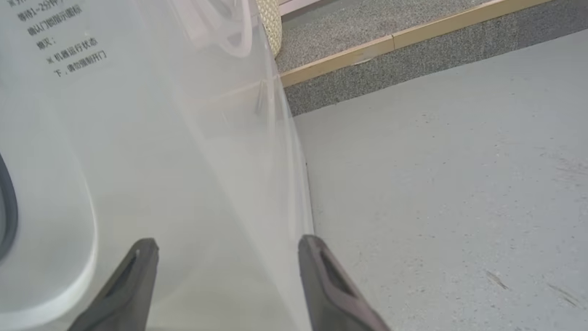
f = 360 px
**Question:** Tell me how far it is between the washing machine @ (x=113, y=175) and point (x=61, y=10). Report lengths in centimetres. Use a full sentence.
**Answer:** The segment joining the washing machine @ (x=113, y=175) and point (x=61, y=10) has a length of 9.6cm.

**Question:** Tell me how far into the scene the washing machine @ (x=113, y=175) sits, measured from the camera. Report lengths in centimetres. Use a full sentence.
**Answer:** The distance from the camera to the washing machine @ (x=113, y=175) is 20.6cm.

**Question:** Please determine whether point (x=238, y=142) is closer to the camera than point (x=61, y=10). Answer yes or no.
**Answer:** no

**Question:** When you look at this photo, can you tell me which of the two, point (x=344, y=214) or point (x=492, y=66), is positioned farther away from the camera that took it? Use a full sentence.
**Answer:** Looking at point (x=344, y=214) and point (x=492, y=66), the one further back is point (x=492, y=66).

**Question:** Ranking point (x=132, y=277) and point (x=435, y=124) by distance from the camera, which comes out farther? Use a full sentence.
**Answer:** Checking point (x=132, y=277) against point (x=435, y=124), the farther from the camera turns out to be point (x=435, y=124).

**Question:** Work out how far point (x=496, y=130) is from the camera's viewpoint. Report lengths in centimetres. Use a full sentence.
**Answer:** From where the picture was taken, point (x=496, y=130) is about 72.7cm away.

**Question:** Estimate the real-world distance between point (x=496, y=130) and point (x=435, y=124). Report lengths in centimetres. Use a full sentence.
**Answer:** From point (x=496, y=130) to point (x=435, y=124) it is 10.4cm.

